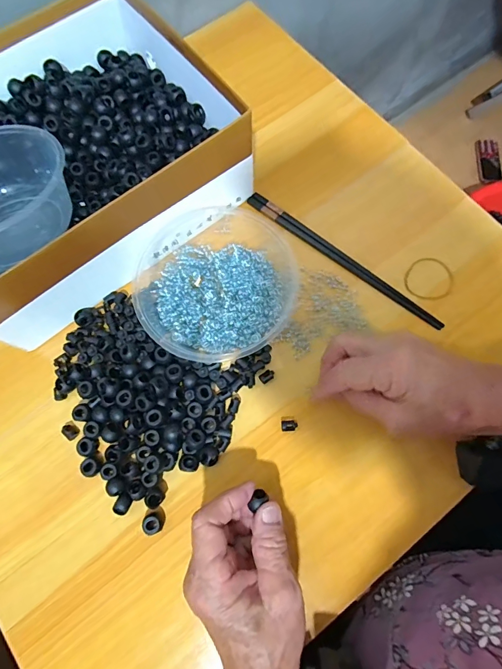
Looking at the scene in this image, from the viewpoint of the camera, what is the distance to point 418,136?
1145 mm

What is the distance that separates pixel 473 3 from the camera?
2.875 feet

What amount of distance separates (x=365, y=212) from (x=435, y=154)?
2.907 ft

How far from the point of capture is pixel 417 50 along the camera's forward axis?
0.894 m

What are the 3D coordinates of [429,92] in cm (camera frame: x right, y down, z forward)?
(52.3, -70.8, 111.0)

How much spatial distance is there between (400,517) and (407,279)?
22.5 centimetres

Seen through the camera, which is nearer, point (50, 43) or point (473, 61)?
point (50, 43)

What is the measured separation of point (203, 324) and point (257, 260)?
0.083 metres

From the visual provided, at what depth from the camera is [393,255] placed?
1.291 feet

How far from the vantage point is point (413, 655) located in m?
0.281

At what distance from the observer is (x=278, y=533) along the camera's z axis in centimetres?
27.9

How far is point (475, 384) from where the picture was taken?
27.6 centimetres

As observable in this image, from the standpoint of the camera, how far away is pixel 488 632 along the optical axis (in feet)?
0.843

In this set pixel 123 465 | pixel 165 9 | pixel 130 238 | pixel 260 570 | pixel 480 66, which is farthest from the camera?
pixel 480 66

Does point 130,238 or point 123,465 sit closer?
point 123,465

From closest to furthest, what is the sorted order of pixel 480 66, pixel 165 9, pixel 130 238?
pixel 130 238 < pixel 165 9 < pixel 480 66

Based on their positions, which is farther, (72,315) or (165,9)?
(165,9)

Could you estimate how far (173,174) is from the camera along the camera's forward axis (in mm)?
339

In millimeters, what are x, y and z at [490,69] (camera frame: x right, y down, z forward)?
(696, -769, 1100)

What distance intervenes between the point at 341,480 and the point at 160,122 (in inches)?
15.43

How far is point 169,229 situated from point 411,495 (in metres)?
0.334

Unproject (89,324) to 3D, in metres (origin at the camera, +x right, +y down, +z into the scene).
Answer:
(-0.159, -0.010, 0.375)

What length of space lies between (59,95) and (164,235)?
0.169 metres
